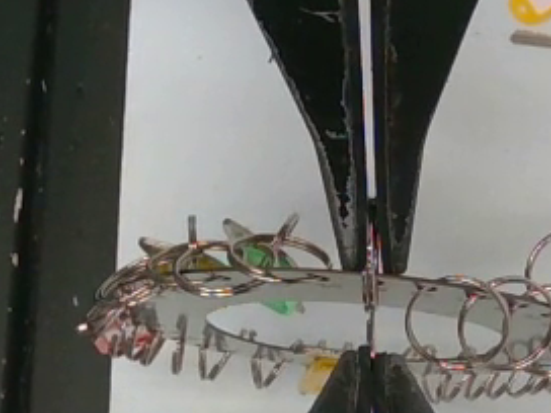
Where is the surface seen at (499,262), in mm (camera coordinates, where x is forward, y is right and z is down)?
(384, 111, 27)

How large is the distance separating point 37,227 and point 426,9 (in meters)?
0.288

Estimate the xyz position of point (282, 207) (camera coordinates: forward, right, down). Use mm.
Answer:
(386, 4, 1)

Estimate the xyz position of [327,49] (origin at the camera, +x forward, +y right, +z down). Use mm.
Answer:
(133, 9, -26)

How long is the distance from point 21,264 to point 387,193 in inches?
10.14

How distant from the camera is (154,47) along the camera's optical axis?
406 mm

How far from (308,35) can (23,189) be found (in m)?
0.273

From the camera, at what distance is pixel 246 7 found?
0.416m

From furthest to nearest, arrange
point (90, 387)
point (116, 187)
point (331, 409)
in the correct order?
point (116, 187) > point (90, 387) > point (331, 409)

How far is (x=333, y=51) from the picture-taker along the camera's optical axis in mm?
133

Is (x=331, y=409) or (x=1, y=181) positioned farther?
(x=1, y=181)

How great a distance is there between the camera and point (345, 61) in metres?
0.135

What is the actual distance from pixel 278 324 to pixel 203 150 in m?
0.093

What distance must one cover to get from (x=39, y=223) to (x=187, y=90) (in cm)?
9.4

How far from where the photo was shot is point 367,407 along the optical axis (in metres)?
0.110

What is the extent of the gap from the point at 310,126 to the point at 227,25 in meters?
0.278

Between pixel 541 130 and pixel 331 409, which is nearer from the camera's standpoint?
pixel 331 409

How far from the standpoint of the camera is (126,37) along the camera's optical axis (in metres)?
0.408

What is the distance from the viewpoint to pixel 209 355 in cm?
35.9

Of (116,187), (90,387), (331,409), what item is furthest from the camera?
(116,187)

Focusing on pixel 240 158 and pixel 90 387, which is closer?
pixel 90 387

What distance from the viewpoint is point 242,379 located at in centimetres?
35.9

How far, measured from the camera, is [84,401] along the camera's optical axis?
35.6 centimetres
